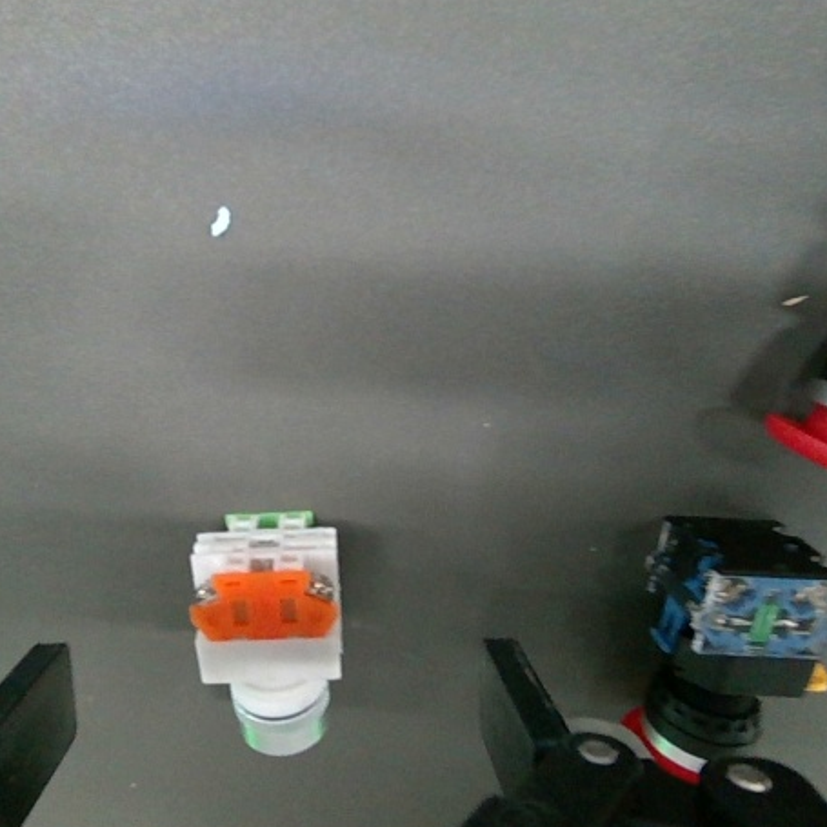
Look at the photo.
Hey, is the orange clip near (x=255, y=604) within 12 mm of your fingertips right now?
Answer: no
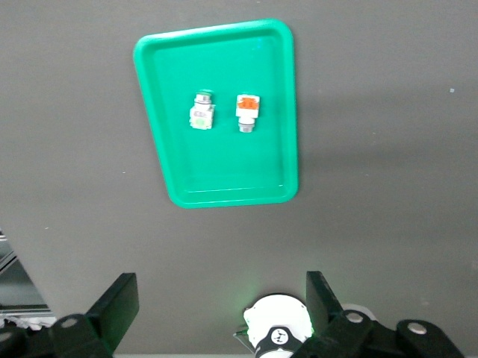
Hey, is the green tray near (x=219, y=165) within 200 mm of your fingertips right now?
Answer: no
